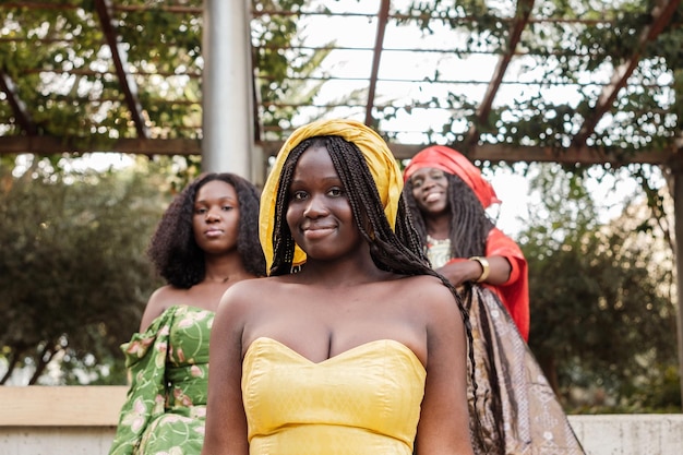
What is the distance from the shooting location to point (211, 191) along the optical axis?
4.79m

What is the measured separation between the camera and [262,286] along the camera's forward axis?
2.50 meters

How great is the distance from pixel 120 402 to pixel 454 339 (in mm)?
3474

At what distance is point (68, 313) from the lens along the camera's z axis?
52.8 feet

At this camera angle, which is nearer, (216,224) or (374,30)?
(216,224)

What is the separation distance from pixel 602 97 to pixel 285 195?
8948 millimetres

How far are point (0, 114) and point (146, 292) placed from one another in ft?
17.4

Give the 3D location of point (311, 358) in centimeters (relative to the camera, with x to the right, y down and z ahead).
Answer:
(-6, 27, 233)

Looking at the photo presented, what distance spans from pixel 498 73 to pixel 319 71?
1.77 m

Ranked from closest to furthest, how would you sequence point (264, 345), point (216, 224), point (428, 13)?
point (264, 345)
point (216, 224)
point (428, 13)

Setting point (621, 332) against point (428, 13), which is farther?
point (621, 332)

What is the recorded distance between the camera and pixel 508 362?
438cm

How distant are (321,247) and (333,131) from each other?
279 millimetres

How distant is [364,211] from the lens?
2525 millimetres

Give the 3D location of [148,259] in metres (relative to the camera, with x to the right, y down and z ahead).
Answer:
(-0.82, 0.13, 4.81)

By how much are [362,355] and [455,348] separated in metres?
0.24

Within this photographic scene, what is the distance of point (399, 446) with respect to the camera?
2.30 m

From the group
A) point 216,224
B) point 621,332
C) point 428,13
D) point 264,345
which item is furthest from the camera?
point 621,332

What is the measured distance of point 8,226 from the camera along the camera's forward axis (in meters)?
15.6

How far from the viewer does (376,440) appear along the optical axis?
228 centimetres

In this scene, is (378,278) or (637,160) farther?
(637,160)

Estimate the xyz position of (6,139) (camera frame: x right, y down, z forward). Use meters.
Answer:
(-3.53, -0.93, 11.91)

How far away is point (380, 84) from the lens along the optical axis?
1110 cm
